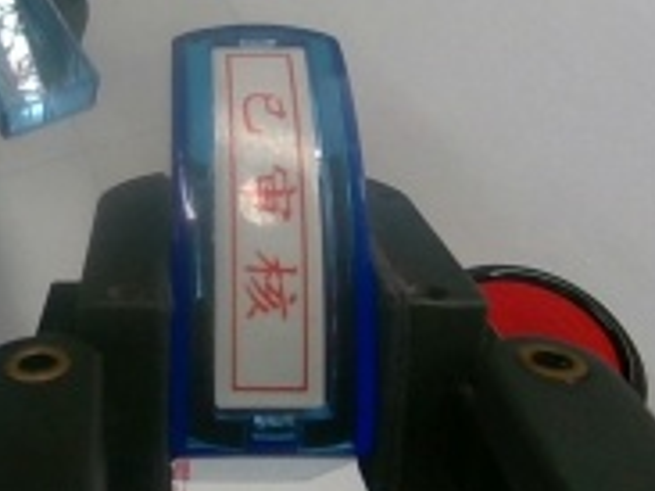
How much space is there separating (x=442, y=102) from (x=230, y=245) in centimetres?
26.9

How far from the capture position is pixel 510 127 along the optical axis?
336mm

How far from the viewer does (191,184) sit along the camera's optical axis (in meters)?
0.088

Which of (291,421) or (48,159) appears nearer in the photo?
(291,421)

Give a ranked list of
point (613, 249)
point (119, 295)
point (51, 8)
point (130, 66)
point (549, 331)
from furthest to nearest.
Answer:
point (130, 66) → point (613, 249) → point (549, 331) → point (51, 8) → point (119, 295)

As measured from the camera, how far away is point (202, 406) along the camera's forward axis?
0.084 meters

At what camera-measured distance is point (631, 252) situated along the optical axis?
0.300m

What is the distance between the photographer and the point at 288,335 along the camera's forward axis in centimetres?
8.6

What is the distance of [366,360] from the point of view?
0.086 m

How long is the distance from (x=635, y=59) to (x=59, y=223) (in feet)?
0.852

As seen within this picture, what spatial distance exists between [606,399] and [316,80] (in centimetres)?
4.7

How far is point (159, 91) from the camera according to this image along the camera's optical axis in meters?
0.334

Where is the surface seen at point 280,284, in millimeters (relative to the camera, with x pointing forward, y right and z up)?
(87, -5, -4)

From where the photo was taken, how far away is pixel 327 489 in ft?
0.769

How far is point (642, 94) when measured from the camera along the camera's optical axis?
353 millimetres

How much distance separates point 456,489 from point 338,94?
45 millimetres

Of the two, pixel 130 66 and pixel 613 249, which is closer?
pixel 613 249

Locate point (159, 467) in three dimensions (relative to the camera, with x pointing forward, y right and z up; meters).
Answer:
(0.077, -0.017, -0.022)

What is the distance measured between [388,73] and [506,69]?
5.1cm

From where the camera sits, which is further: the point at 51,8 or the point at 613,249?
the point at 613,249

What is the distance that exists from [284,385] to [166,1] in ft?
1.074

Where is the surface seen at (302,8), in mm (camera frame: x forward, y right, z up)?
(376, -13, 115)

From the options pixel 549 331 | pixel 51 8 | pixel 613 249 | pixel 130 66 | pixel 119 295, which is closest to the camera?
pixel 119 295
